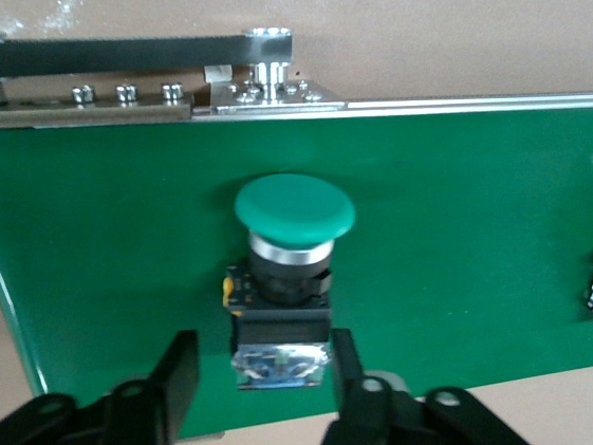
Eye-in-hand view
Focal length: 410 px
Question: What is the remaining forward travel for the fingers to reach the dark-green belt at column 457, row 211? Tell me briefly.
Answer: Still 1.0 cm.

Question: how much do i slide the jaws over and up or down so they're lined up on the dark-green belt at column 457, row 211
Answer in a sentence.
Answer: Correction is 7.9 cm right and 5.5 cm up.

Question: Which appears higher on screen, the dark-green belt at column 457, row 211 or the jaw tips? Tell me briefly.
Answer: The dark-green belt at column 457, row 211 is higher in the picture.

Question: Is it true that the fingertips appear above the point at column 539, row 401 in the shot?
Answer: Yes.

